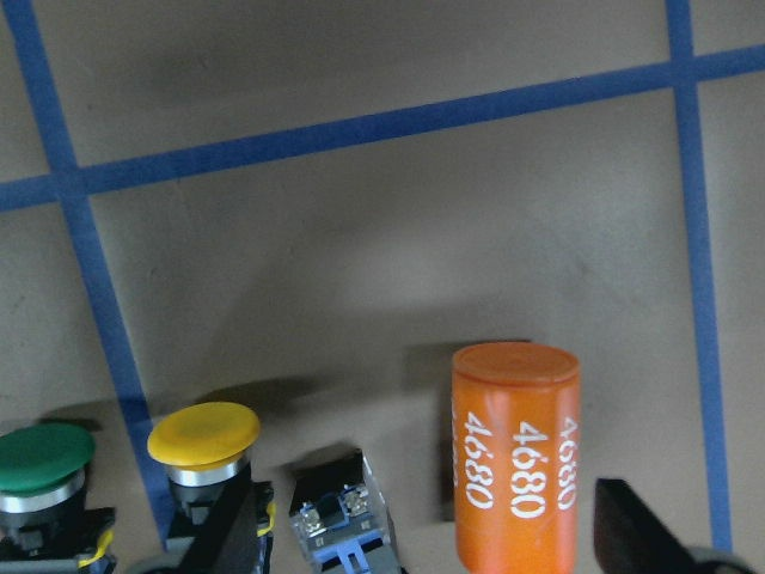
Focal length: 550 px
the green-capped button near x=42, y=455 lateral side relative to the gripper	left
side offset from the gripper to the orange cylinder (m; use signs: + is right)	0.03
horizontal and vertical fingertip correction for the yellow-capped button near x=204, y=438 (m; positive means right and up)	[-0.08, 0.00]
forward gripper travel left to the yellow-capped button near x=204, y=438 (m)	0.03
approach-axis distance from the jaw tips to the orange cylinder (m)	0.03
